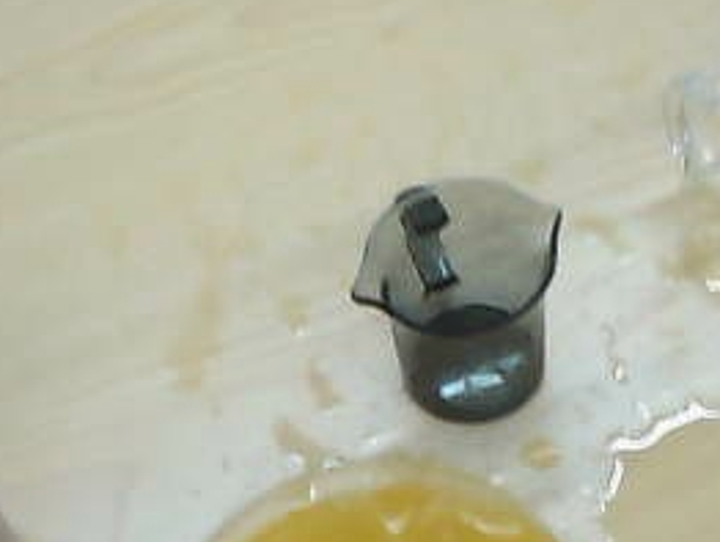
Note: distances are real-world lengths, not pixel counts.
The vector from the spot at (284,15) to the spot at (372,271) has a length of 8 inches.
Of the spot at (17,103) and the spot at (6,460), the one with the larger depth is the spot at (17,103).
The spot at (432,23) has a depth from the camera of 21 inches.
In the real scene, the spot at (17,103) and the spot at (432,23) are separated by 7 inches, point to point.
In this image, the depth of the spot at (463,182) is roughly 16 inches.
The spot at (284,15) appears at a camera distance of 21 inches.
Relative to the camera, the spot at (372,271) sits at a depth of 15 inches.
